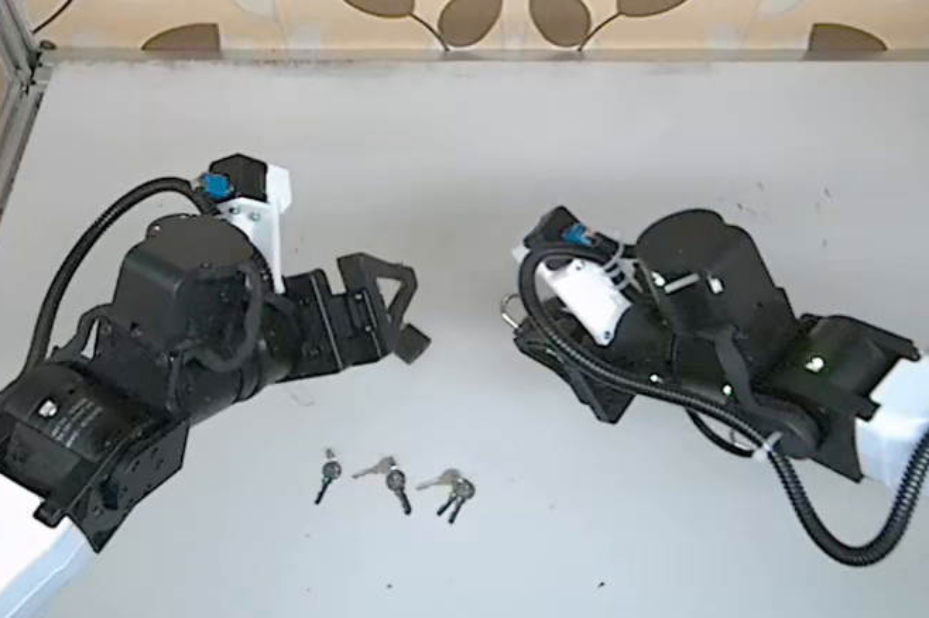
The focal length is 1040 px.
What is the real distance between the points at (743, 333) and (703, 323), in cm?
2.4
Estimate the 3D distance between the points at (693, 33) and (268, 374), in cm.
79.0
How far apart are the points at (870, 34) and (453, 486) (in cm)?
74.6
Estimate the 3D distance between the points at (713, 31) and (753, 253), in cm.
67.1
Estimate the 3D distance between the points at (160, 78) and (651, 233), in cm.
76.1
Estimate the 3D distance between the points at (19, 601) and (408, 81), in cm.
82.2
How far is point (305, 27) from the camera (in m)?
1.240
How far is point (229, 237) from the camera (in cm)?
55.7
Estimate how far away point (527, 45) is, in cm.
126.3
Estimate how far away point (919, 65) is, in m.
1.213
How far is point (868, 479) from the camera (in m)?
0.565
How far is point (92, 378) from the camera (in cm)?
55.4
